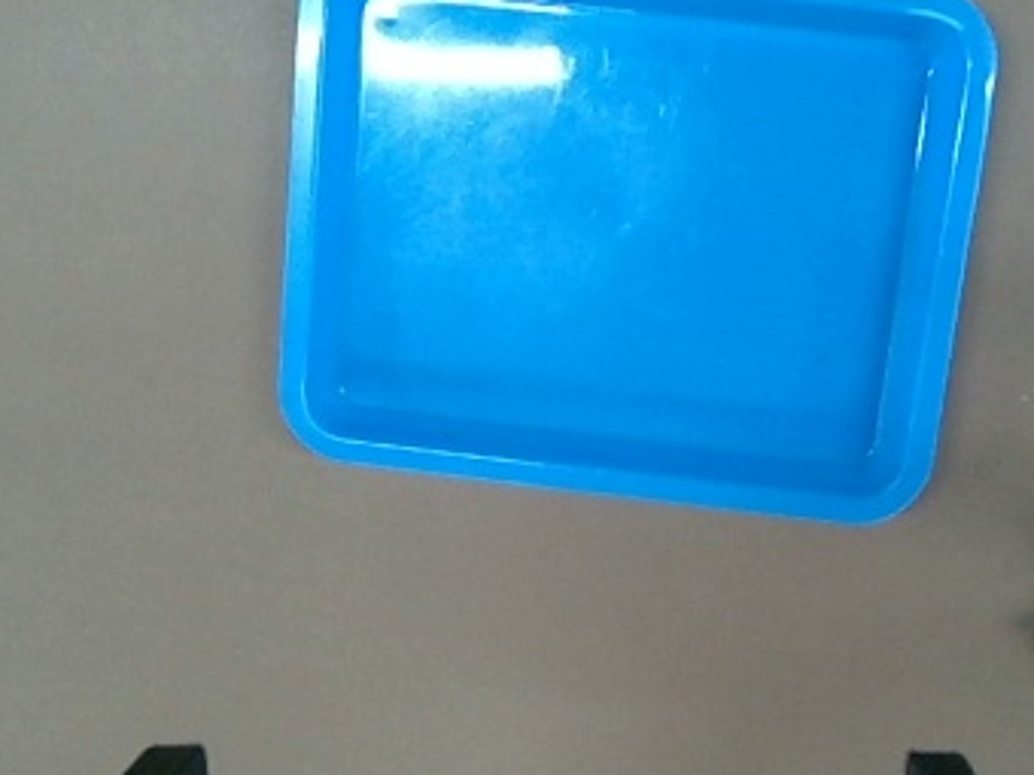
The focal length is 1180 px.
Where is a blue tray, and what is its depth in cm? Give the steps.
Pixel: (637, 223)
Endpoints: (291, 190), (968, 263)
Span in pixels = sqrt((968 - 291)**2 + (263 - 190)**2) = 681 px
Actual span ~ 33.4 cm
Distance = focal length * actual span / span in pixels = 1180 * 33.4 / 681 = 57.9 cm
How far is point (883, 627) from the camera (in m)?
0.641
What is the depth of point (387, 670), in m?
0.658
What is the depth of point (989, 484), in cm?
62.4
